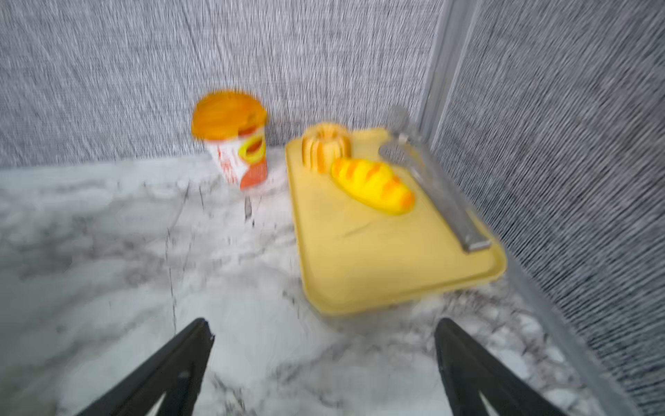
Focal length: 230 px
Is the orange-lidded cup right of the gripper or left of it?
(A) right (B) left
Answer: B
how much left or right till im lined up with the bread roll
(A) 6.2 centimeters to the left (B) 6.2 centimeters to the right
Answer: B
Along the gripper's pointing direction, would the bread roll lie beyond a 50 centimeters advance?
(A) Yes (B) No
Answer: B
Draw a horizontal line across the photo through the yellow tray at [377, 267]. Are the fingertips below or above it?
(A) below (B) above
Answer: A
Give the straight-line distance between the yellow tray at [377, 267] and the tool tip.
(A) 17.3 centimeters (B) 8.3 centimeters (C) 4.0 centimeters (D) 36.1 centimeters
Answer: A
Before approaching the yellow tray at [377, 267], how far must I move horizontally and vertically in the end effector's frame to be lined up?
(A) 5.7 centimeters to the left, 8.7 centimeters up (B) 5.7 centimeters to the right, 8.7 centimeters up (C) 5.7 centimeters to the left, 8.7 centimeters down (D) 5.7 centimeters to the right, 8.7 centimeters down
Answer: D
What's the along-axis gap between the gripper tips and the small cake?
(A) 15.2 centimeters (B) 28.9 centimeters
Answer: B
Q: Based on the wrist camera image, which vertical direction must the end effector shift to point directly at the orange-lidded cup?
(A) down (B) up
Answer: B
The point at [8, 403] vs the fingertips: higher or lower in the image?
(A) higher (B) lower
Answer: B
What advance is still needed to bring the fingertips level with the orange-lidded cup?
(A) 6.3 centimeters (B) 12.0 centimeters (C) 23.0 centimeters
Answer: C
